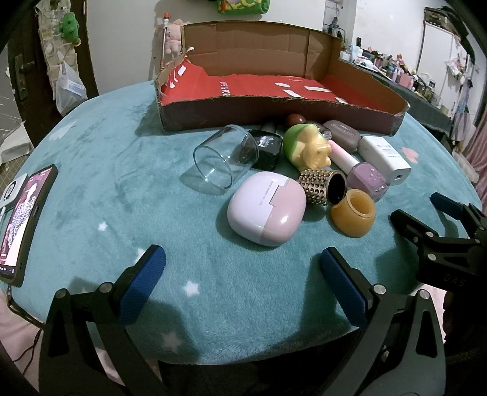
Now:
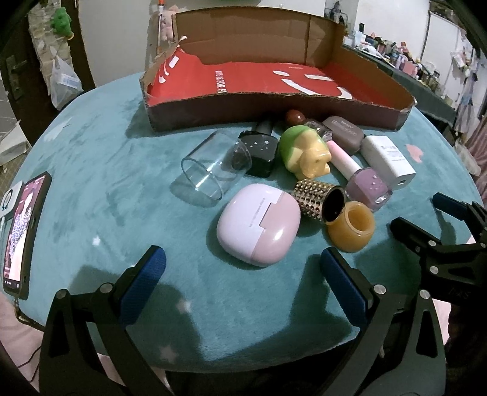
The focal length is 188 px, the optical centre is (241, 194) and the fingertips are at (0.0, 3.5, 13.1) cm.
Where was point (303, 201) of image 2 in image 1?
[308, 186]
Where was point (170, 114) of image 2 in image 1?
[180, 114]
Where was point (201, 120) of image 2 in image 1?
[208, 122]
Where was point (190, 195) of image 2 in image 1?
[199, 185]
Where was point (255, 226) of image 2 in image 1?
[265, 204]
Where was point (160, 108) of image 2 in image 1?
[171, 108]
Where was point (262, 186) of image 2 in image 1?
[269, 173]
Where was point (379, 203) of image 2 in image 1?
[378, 192]
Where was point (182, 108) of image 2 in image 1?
[192, 109]
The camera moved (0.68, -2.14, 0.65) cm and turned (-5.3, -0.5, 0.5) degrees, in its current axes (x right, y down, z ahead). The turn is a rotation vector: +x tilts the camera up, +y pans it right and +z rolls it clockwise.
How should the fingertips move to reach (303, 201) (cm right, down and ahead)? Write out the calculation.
Same point in image 1: (308, 186)
Lens distortion: small
Corrected for the turn = (308, 186) rotated by (5.3, 0.5, -0.5) degrees = (310, 168)
Parallax in y = 168 - 201 = -33 px
Pixels from centre = 168 - 194 = -26 px
Depth = (focal length · move down - pixels from centre · move ahead) / parallax = (188 · (-2.14) - (-26) · 0.65) / (-33) = (-402.32 - (-16.9)) / (-33) = -385.42 / (-33) = 11.7 cm
Right of the camera = (x - centre x) · depth / focal length = (303 - 241) · 11.7 / 188 = 3.9 cm
Down from the camera = (y - centre y) · depth / focal length = (201 - 194) · 11.7 / 188 = 0.4 cm
Offset = (right, down, depth) - fingertips = (3.9, 0.4, 11.7) - (0.0, 3.5, 13.1) = (3.9, -3.1, -1.4) cm
Between the fingers? no
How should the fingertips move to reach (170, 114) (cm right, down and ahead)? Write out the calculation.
Same point in image 1: (180, 114)
Lens distortion: large, but it has little effect on this depth
Corrected for the turn = (180, 114) rotated by (5.3, 0.5, -0.5) degrees = (178, 93)
Parallax in y = 93 - 114 = -21 px
Pixels from centre = 93 - 194 = -101 px
Depth = (focal length · move down - pixels from centre · move ahead) / parallax = (188 · (-2.14) - (-101) · 0.65) / (-21) = (-402.32 - (-65.65)) / (-21) = -336.67 / (-21) = 16.0 cm
Right of the camera ≈ -6.9 cm
Down from the camera ≈ -7.7 cm
Offset = (right, down, depth) - fingertips = (-6.9, -7.7, 16.0) - (0.0, 3.5, 13.1) = (-6.9, -11.2, 2.9) cm
Between the fingers? no
